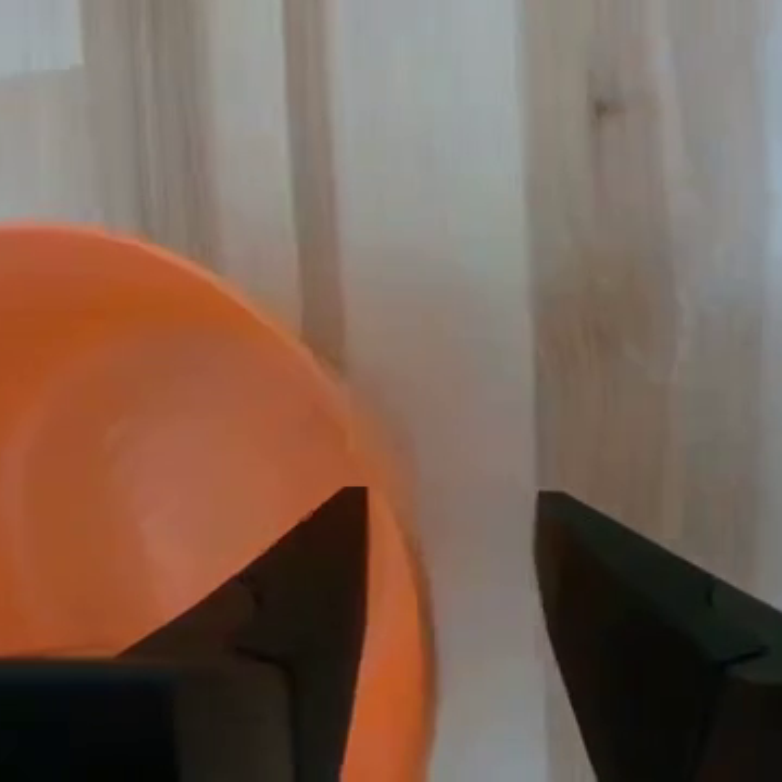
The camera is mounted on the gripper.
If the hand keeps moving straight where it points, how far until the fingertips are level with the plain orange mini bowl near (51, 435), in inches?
~1.4 in.

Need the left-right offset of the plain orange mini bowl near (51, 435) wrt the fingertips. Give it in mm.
79 mm left.

